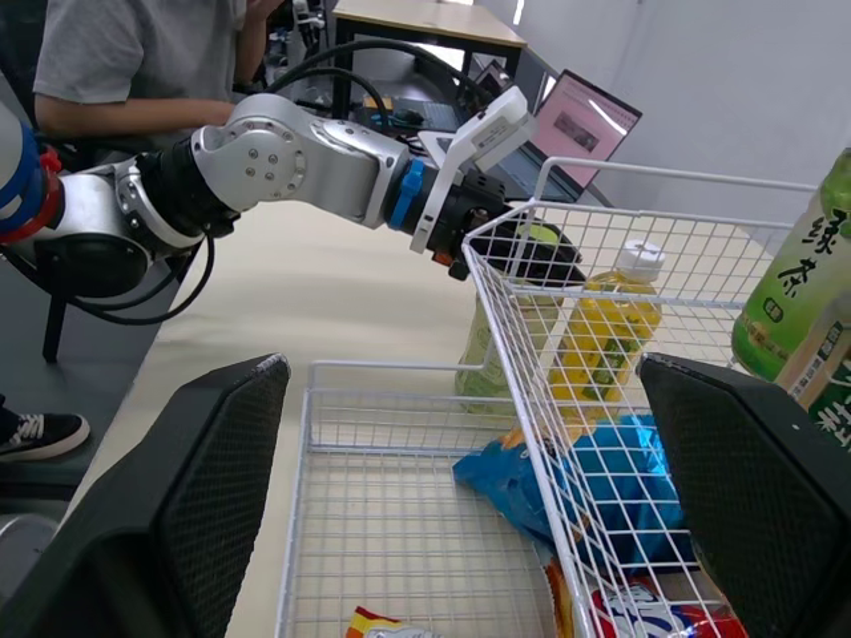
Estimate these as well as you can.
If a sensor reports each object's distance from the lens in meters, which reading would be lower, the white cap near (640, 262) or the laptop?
the white cap
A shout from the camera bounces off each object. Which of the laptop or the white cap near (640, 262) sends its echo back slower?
the laptop
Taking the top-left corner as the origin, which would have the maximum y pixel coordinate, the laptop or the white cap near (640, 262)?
the white cap
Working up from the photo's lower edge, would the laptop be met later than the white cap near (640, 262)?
yes
